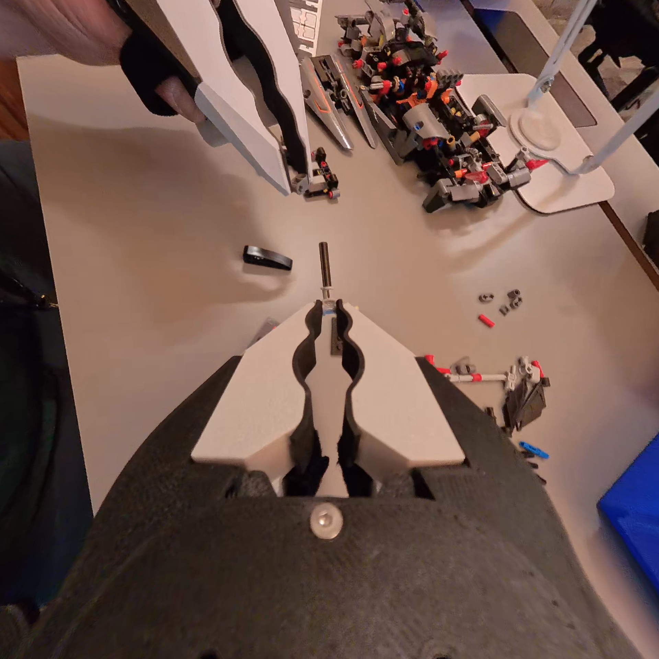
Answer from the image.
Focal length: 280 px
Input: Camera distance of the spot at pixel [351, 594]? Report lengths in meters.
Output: 0.041 m.
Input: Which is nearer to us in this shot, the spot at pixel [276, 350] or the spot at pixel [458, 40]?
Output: The spot at pixel [276, 350].
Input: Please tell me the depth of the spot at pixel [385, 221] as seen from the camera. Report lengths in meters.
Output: 0.277 m.
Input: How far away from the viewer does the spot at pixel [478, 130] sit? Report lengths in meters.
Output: 0.298 m.
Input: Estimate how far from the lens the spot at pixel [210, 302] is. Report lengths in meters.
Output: 0.215 m.
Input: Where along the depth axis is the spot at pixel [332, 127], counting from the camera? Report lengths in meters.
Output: 0.285 m.
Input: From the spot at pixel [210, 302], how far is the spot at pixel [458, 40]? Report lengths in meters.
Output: 0.527 m.
